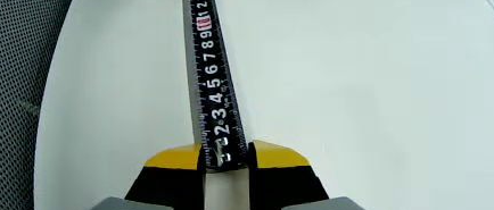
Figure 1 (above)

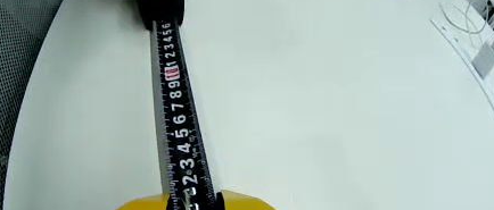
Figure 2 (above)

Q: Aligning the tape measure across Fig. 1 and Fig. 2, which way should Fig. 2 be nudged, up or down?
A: up
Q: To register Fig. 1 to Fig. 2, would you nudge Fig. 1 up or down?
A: down
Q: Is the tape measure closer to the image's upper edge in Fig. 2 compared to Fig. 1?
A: no
